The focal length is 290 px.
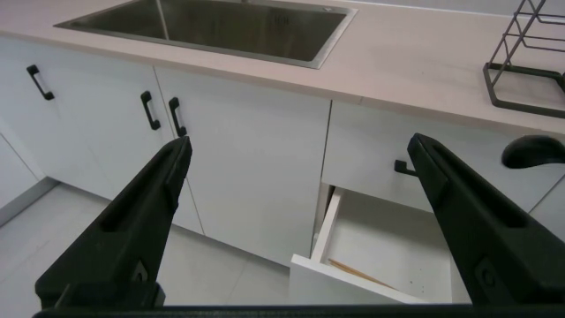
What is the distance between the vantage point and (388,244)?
28.94 inches

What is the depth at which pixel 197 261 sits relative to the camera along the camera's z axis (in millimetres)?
1046

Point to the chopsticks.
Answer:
(362, 276)

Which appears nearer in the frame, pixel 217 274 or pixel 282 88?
pixel 282 88

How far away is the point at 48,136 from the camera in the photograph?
97.7 cm

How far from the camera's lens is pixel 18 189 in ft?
3.702

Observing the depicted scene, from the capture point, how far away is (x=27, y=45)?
2.358 ft

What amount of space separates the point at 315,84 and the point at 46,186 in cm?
132.1

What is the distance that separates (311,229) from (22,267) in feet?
3.456

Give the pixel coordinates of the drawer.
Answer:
[327,230]

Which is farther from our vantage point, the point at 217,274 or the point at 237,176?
the point at 217,274

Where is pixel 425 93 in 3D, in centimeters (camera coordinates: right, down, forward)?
(24.0, -11.8, 48.1)

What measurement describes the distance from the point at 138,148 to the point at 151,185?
819 mm

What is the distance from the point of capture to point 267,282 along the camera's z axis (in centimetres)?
100.2

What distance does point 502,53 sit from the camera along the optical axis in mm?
628

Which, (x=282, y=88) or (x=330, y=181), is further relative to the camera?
(x=330, y=181)

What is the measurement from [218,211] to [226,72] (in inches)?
18.72

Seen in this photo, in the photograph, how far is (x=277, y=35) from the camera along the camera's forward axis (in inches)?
35.79

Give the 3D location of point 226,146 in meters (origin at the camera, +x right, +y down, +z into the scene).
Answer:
(-0.131, -0.041, 0.688)
